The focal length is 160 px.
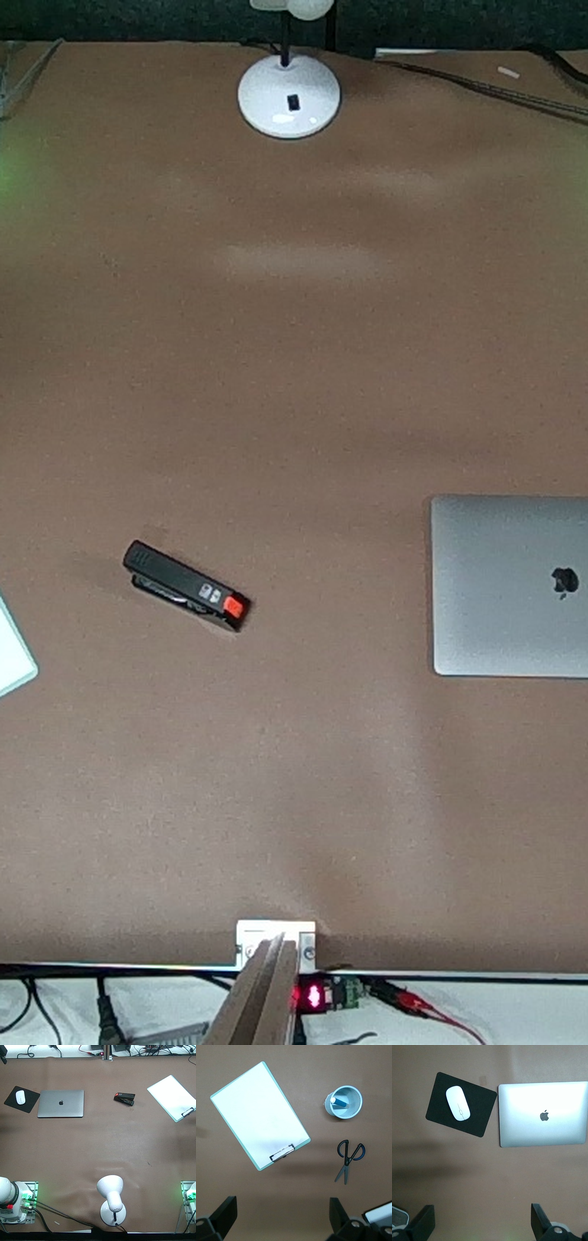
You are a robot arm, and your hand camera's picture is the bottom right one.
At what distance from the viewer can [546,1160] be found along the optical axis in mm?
588

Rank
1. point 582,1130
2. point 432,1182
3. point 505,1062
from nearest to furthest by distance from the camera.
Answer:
point 505,1062 < point 582,1130 < point 432,1182

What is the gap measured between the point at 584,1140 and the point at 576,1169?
0.111 meters

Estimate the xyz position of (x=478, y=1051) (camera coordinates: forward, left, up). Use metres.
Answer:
(0.522, 0.036, 0.289)

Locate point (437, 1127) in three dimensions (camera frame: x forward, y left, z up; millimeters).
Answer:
(568, 181, 54)

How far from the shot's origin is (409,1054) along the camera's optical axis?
525 millimetres

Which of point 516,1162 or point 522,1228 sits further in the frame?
point 522,1228

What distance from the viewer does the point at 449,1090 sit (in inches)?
20.88

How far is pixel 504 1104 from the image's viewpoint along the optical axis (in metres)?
0.545

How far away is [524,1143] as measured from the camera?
22.49 inches

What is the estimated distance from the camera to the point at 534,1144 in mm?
571

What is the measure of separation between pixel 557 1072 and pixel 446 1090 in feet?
1.203

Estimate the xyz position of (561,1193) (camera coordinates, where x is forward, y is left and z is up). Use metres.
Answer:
(0.612, -0.274, -0.194)

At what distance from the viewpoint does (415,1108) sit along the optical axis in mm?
557

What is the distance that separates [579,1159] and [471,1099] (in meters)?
0.442

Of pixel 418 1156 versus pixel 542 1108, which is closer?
pixel 542 1108

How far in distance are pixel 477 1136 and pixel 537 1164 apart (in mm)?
239

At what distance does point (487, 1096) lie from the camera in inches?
21.55

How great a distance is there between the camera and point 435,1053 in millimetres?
524

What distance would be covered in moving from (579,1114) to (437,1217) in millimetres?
644

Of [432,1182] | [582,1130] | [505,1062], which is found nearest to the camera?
[505,1062]

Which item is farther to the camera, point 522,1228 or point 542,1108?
point 522,1228

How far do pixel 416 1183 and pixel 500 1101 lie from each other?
16.62 inches
